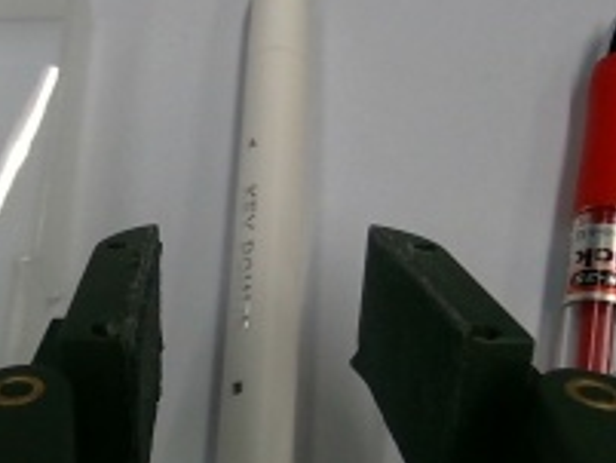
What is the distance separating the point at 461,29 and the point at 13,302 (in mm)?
117

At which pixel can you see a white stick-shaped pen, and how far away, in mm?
(262, 222), 125 mm

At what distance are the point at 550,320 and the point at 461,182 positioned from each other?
32 millimetres

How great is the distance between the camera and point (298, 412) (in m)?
0.119

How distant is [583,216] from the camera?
132 mm

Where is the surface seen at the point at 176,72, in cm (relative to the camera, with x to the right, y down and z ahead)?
(-3.0, -3.7, 15.0)

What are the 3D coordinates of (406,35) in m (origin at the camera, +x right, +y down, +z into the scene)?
(0.022, -0.046, 0.160)

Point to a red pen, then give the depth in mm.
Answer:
(611, 176), 134 mm

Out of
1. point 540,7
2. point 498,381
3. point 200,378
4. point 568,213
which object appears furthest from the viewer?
point 540,7

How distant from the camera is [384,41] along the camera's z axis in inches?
6.23

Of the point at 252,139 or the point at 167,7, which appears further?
the point at 167,7

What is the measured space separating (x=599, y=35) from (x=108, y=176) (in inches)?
4.57

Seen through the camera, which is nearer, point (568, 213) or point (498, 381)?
point (498, 381)

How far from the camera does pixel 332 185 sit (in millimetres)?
140

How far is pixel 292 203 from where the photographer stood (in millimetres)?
129

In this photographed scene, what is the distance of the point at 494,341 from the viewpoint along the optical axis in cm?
7.3

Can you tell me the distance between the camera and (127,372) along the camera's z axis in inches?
2.79

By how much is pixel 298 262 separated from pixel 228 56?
57 millimetres

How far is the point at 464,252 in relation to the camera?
136 mm
